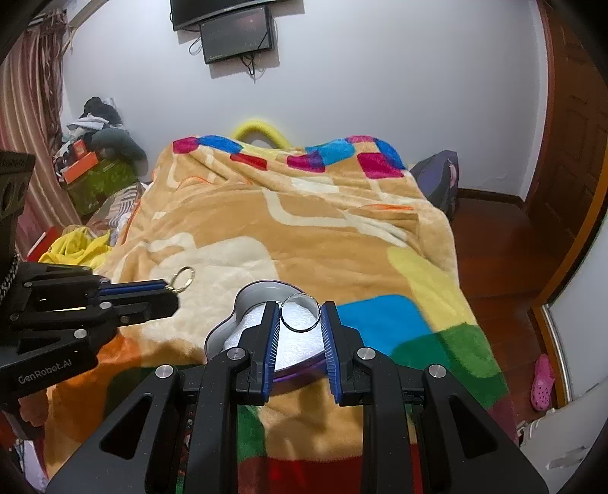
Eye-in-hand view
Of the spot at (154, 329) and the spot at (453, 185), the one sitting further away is the spot at (453, 185).
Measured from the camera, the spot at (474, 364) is 149 mm away.
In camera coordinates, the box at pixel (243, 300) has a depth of 202 mm.
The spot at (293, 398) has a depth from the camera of 150 mm.
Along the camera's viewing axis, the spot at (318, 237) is 294 mm out.
